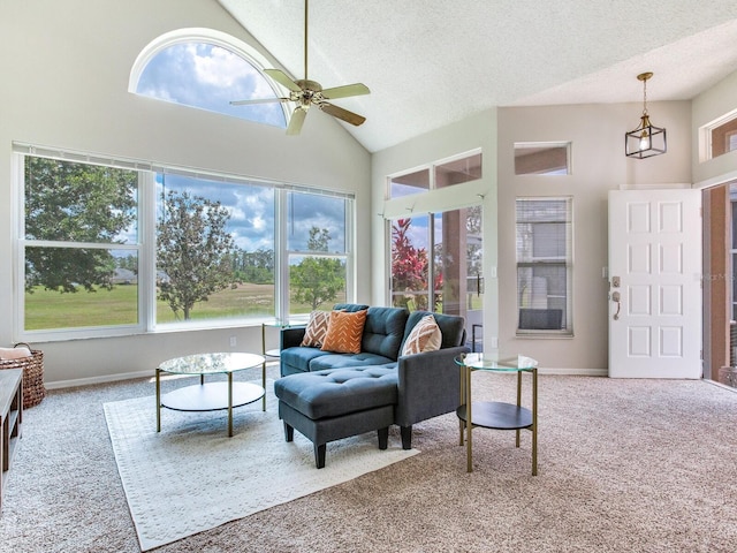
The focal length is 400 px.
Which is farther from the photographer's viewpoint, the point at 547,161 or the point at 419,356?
the point at 547,161

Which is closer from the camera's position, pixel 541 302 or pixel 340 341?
pixel 340 341

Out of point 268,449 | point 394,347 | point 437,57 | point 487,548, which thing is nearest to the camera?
point 487,548

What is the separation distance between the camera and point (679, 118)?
4594 millimetres

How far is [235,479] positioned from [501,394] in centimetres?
259

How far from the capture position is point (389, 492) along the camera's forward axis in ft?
6.97

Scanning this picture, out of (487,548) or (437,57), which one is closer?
(487,548)

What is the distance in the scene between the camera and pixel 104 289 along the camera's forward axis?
4430 mm

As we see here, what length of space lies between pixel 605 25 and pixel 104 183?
519cm

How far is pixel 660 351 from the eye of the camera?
4504mm

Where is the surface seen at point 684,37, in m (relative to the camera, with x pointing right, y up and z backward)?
(2.67, 2.02, -3.38)

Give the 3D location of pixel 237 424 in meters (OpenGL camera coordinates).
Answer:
(-1.01, -1.14, -3.08)

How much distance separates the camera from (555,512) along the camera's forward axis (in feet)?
6.36

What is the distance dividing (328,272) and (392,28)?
335 cm

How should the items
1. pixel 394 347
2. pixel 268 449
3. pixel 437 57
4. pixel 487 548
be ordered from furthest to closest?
pixel 437 57, pixel 394 347, pixel 268 449, pixel 487 548

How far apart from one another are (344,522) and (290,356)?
6.85 feet

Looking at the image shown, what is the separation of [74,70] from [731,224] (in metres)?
7.39

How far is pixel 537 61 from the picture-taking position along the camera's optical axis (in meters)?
4.03

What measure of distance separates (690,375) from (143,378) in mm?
6098

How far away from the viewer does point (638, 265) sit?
179 inches

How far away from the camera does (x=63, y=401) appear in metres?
3.65

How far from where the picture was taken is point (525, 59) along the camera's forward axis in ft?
13.3

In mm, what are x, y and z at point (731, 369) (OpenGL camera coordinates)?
(4155, -1060, -4570)
